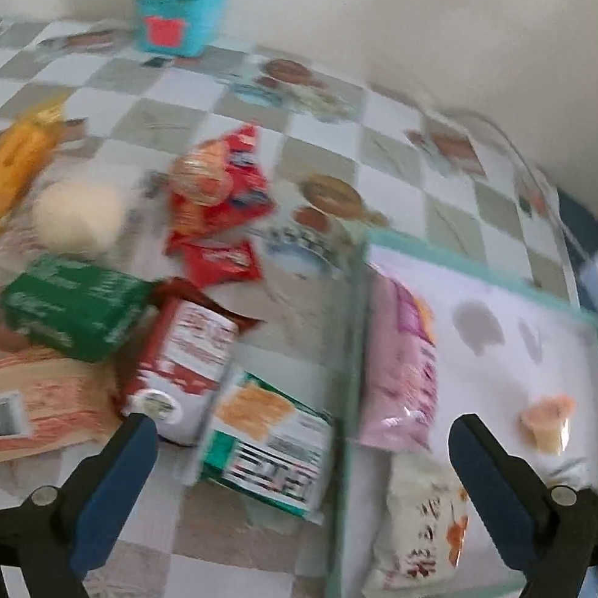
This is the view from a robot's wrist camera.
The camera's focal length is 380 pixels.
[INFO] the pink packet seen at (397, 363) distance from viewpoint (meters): 0.19
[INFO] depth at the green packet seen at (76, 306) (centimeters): 15
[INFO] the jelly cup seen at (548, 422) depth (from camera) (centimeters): 22
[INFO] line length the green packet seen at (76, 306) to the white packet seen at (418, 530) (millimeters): 209
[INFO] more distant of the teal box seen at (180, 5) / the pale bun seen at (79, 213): teal box
